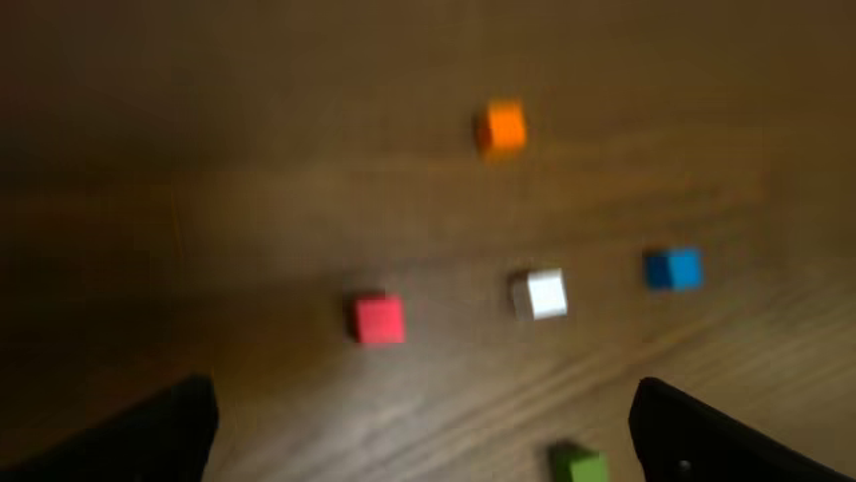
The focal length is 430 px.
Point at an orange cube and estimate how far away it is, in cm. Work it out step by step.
Pixel: (500, 125)
Opposite edges: (478, 128), (525, 125)
Size in the image = √((525 − 478)² + (128 − 125)²) = 47 px
Actual size ≈ 3.4 cm
Distance = focal length × actual size ÷ size in the image = 430 × 3.4 ÷ 47 = 31.1 cm
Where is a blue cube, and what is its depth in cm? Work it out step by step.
Pixel: (673, 265)
Opposite edges: (672, 249), (676, 289)
Size in the image = √((676 − 672)² + (289 − 249)²) = 40 px
Actual size ≈ 3.0 cm
Distance = focal length × actual size ÷ size in the image = 430 × 3.0 ÷ 40 = 32.2 cm
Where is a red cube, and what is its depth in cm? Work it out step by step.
Pixel: (379, 309)
Opposite edges: (356, 322), (403, 318)
Size in the image = √((403 − 356)² + (322 − 318)²) = 47 px
Actual size ≈ 2.8 cm
Distance = focal length × actual size ÷ size in the image = 430 × 2.8 ÷ 47 = 25.6 cm
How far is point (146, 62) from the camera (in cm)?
27.7
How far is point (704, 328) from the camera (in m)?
0.348
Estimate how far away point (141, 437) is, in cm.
7.4
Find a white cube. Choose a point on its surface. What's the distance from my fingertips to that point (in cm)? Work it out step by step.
Where the fingertips would meet: at (419, 402), depth ≈ 9.6 cm
White cube: at (539, 288), depth ≈ 29.1 cm
Forward = object depth − fingertip depth = 29.1 − 9.6 = 19.5 cm
Right of the fingertips ≈ 8.1 cm
Down from the fingertips ≈ -0.5 cm
Total distance = √(forward² + right² + down²) = √(19.5² + 8.1² + (-0.5)²) = 21.1 cm
